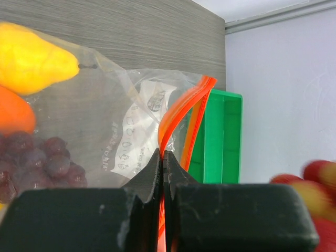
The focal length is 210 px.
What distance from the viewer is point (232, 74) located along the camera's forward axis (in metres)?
0.74

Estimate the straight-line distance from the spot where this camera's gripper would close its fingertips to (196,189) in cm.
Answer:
11.6

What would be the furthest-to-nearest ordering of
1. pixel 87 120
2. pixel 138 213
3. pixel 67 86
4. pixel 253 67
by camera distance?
pixel 253 67
pixel 87 120
pixel 67 86
pixel 138 213

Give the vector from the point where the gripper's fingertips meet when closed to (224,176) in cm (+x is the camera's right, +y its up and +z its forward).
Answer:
(19.5, -15.2, 56.4)

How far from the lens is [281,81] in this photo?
65.0cm

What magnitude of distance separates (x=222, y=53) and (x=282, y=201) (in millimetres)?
716

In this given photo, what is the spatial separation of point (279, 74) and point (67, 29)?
0.61m

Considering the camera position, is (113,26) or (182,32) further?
(182,32)

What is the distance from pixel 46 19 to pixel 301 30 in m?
0.66

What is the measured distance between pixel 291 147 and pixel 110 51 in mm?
612

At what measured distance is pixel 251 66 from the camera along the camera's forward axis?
2.291 feet

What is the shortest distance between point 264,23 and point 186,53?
319mm

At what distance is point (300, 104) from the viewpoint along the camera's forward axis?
0.63 meters

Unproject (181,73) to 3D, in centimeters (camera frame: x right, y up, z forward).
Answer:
(3.2, 13.3, 50.9)

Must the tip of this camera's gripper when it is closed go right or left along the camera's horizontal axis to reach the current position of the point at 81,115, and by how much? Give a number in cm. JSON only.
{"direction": "left", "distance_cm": 13.5}

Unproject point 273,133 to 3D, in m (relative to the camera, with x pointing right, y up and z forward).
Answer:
(0.350, -0.022, 0.682)

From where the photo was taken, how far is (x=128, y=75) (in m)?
0.39

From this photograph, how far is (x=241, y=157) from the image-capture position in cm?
68.9

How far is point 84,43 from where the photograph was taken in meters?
0.32

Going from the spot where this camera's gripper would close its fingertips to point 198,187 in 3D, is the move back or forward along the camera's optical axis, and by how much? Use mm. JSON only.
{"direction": "back", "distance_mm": 115}

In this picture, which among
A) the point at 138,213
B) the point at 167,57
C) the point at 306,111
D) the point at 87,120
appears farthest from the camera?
the point at 306,111

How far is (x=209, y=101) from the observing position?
24.65 inches

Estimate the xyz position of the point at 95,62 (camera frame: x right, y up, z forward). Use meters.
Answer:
(-0.120, 0.105, 0.335)

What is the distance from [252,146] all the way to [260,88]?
20.4cm

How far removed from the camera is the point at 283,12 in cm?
60.9

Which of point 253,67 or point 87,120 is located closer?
point 87,120

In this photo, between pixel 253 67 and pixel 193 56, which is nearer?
pixel 193 56
